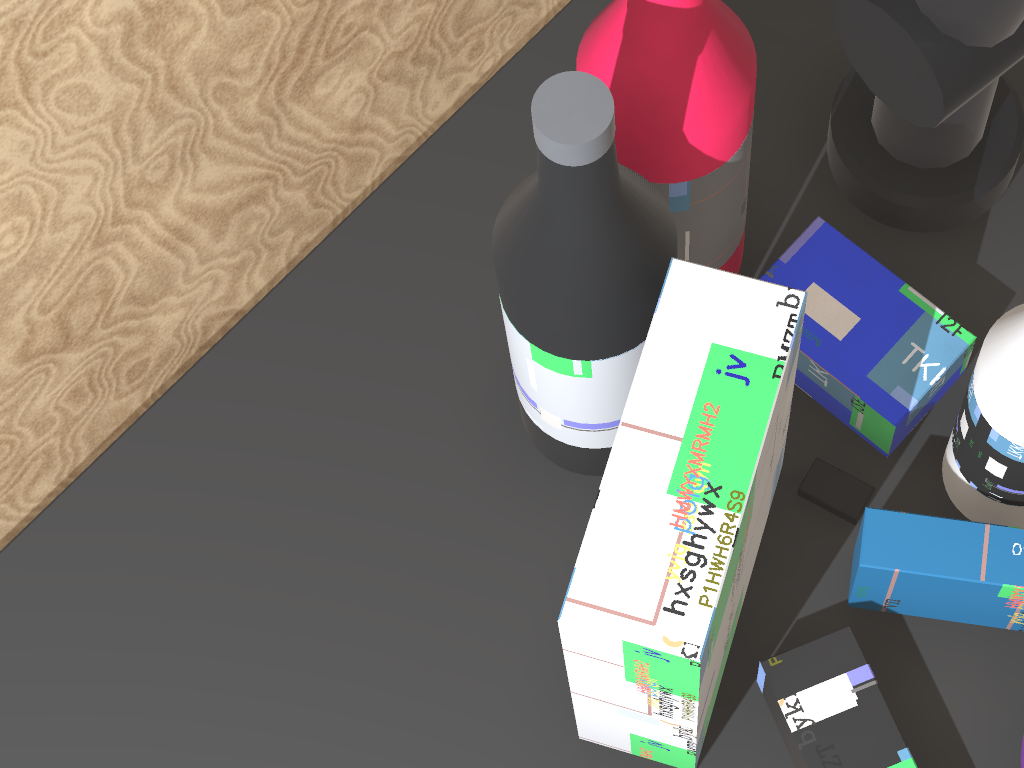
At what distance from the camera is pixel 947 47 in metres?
0.941

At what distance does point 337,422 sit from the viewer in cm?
107.4

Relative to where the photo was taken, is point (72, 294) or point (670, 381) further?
point (72, 294)

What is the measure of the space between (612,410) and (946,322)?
171mm

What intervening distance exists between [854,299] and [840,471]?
0.082 metres

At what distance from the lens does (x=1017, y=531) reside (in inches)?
37.84

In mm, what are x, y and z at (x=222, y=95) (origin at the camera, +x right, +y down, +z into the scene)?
(-163, -163, 1236)

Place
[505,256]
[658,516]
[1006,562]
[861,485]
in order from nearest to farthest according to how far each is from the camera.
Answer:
1. [658,516]
2. [505,256]
3. [1006,562]
4. [861,485]

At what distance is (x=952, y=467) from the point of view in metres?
1.014

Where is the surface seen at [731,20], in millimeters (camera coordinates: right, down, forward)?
(90, -149, 901)

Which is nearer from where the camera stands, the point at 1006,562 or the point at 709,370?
the point at 709,370

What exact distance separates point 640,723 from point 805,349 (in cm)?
20.0

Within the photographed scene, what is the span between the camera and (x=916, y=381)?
1.014 meters

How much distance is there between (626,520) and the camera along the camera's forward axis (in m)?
0.827

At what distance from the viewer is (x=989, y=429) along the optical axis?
93.4 cm

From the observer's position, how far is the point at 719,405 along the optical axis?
2.758 ft

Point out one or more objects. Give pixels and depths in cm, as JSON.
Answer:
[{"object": "box", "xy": [681, 512], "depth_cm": 82.6}]

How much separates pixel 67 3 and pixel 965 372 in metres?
0.470
